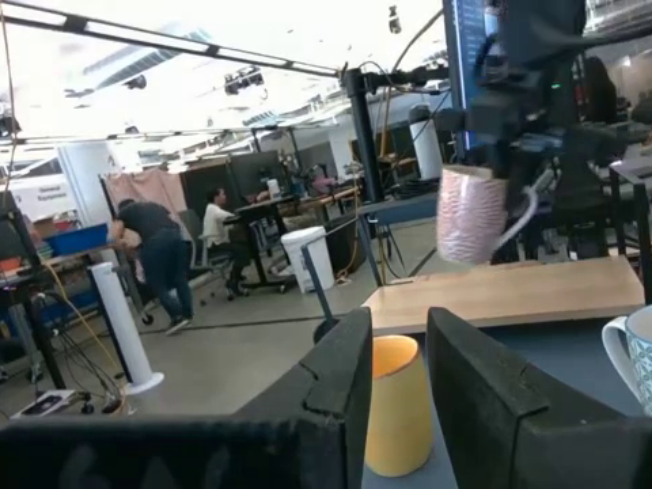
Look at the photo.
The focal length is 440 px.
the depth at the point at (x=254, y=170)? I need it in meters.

4.48

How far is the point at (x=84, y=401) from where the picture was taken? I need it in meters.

2.45

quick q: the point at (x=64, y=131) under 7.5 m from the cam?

yes

